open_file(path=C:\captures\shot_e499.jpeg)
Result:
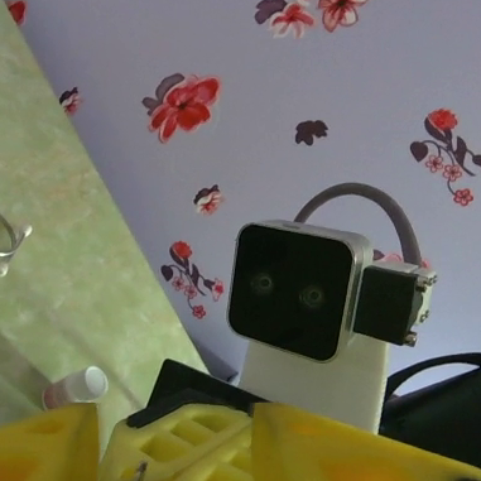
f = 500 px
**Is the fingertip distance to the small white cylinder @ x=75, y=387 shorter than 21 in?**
yes

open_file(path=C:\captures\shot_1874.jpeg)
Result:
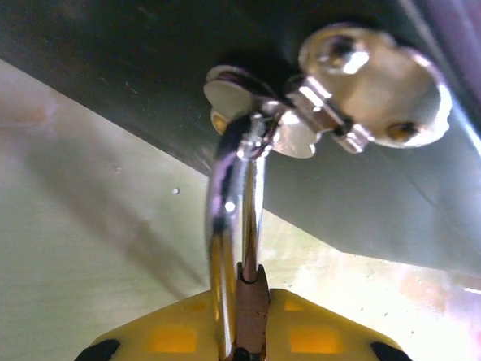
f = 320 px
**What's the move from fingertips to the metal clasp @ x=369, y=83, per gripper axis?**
Head 0.7 in to the right, 2.5 in up and 0.9 in back.

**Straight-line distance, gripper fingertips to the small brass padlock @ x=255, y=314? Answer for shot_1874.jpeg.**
The small brass padlock @ x=255, y=314 is 0.7 in away.

